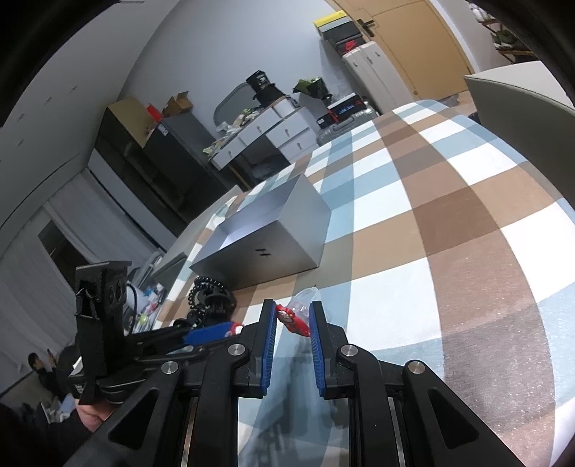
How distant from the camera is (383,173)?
0.859ft

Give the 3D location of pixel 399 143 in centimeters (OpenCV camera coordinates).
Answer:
(16.7, -16.7, 29.2)

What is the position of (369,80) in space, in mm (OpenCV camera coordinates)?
(524, -1170, 1137)

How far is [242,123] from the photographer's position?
1700 millimetres

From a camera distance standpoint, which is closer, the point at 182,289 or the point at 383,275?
the point at 383,275

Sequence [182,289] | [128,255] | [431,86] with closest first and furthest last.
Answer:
[182,289]
[431,86]
[128,255]

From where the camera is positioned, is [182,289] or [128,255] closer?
[182,289]

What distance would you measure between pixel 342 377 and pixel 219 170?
226.1 cm

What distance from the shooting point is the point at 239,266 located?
9.90 inches

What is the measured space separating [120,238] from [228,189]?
2153 mm

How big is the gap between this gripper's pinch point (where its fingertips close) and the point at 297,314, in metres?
0.003

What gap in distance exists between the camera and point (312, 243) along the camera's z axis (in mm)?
219

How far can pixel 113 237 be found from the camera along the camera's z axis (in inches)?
100.76

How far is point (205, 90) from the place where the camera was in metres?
1.77

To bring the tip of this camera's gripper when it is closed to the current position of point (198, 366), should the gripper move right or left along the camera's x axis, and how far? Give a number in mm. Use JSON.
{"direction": "left", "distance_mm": 38}

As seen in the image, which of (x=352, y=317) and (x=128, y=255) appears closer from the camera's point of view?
(x=352, y=317)

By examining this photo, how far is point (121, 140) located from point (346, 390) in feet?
10.24

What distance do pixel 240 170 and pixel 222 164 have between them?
0.26m

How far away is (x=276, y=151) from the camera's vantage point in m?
2.10

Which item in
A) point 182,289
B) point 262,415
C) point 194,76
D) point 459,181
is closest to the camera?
point 262,415

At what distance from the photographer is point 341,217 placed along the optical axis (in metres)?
0.26

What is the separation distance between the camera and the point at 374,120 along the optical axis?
0.47 metres

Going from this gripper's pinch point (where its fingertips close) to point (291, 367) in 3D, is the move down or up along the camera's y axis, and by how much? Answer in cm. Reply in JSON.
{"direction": "down", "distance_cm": 5.1}

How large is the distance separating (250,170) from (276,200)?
212.8cm

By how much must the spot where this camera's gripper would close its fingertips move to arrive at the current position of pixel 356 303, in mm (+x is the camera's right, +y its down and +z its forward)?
(45, 3, 27)

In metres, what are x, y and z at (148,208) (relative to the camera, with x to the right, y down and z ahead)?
(-1.984, -0.566, 2.542)

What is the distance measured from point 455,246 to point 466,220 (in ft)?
0.09
